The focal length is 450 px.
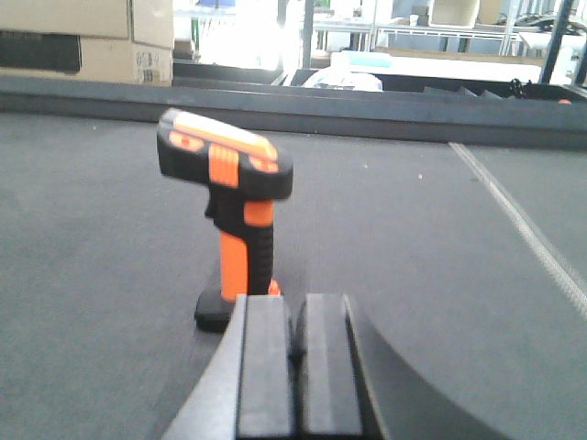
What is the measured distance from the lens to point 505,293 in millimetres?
467

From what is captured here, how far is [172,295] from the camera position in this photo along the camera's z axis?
0.443m

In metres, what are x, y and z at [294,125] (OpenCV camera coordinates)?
(0.007, -0.173, 0.967)

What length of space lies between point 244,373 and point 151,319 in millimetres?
350

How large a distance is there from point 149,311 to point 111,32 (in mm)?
743

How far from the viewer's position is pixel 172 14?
116.7 centimetres

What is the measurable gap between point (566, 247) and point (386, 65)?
181.2cm

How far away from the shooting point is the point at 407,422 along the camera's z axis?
7.0 centimetres

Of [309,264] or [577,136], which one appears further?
[577,136]

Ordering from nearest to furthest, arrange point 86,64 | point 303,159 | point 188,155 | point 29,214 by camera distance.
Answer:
point 188,155, point 29,214, point 303,159, point 86,64

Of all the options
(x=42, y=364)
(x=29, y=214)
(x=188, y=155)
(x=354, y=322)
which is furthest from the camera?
(x=29, y=214)

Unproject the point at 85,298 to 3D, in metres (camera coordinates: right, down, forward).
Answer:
(-0.195, 0.087, 0.434)

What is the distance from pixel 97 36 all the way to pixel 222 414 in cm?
104.0

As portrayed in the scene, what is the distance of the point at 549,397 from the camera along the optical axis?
0.346 metres

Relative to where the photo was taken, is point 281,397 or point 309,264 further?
point 309,264

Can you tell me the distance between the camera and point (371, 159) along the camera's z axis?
2.741ft

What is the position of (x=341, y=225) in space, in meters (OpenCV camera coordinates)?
(0.065, 0.026, 0.590)

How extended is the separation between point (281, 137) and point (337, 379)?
87.0 cm

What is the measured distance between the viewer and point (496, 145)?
0.934 m

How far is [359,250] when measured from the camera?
533mm

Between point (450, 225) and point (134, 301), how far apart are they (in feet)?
1.316

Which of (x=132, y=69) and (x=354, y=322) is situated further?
(x=132, y=69)

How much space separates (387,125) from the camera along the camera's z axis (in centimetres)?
94.5
